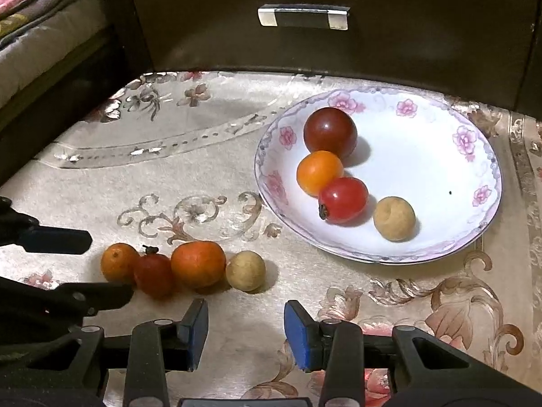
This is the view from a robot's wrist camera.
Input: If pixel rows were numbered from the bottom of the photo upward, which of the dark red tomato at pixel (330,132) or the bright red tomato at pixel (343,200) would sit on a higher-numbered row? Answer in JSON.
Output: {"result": "the dark red tomato"}
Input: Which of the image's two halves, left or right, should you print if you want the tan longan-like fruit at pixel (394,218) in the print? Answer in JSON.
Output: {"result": "right"}
